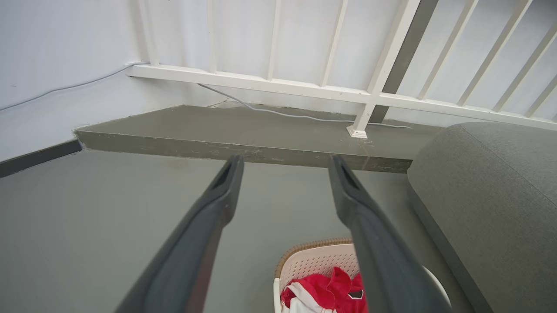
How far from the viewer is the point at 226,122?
32.21 inches

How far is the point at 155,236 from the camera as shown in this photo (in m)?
0.51

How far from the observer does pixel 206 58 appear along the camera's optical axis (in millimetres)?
840

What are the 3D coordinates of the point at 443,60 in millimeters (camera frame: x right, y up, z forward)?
(568, 304, 706)

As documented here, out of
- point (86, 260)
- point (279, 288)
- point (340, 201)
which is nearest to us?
point (340, 201)

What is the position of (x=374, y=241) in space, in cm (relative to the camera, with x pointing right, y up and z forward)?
(3.0, -2.9, 6.6)

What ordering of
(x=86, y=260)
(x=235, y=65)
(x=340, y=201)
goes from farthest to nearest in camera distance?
(x=235, y=65) → (x=86, y=260) → (x=340, y=201)

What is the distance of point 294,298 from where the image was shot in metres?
0.40

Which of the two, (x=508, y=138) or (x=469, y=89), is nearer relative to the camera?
(x=508, y=138)

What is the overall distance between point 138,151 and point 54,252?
1.159ft

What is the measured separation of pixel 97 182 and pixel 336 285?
2.275 ft

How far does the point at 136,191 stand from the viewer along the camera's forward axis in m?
0.60

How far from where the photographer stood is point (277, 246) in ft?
1.75

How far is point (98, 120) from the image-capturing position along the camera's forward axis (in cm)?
68.7

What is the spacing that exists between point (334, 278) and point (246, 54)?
85.4 cm

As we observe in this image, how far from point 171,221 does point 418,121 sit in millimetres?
1170

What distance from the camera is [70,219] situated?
0.50 m

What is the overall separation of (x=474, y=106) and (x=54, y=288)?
1.49 m

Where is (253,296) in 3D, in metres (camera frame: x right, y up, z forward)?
(-0.052, -0.311, 0.439)

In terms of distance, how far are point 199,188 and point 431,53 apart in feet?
3.50

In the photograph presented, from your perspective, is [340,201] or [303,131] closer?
[340,201]

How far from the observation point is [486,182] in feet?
1.39
